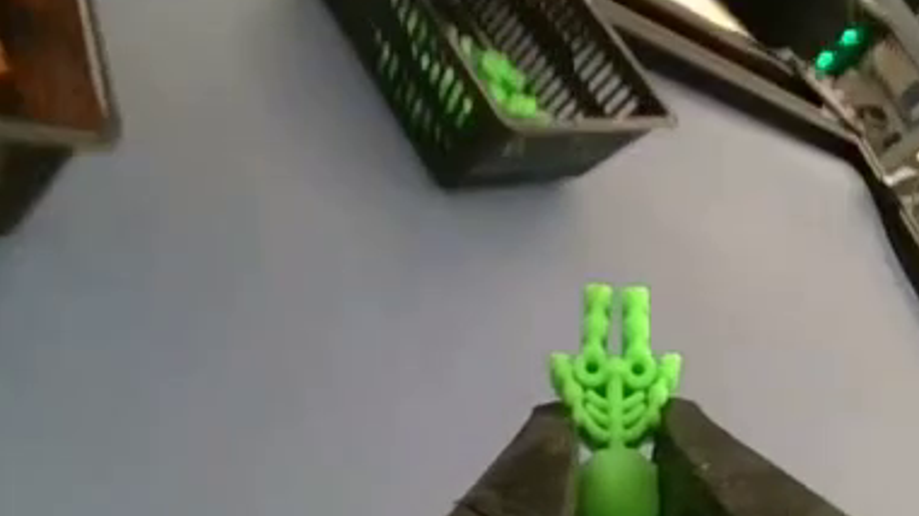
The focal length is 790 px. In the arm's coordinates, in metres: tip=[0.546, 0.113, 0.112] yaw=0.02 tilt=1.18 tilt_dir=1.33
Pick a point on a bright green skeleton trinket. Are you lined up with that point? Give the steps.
Bright green skeleton trinket: at (611, 408)
Where the gripper would land if lowered straight down: (609, 448)
Gap right in the image ≈ -0.003 m
Gap up in the image ≈ 0.002 m
Image right, in the arm's axes = (cos(yaw), sin(yaw)) = (cos(0.02), sin(0.02)) = (1.000, 0.020)
Image up, in the arm's axes = (-sin(yaw), cos(yaw)) = (-0.020, 1.000)
Move = gap right × image right + gap up × image up = -0.003 × (1.000, 0.020) + 0.002 × (-0.020, 1.000) = (-0.003, 0.002) m
Target = tip + move = (0.546, 0.113) + (-0.003, 0.002) = (0.543, 0.115) m
Length of the move = √((-0.003)² + 0.002²) = 0.004 m
Lined up (within 0.02 m)? 0.004 < 0.02, so yes
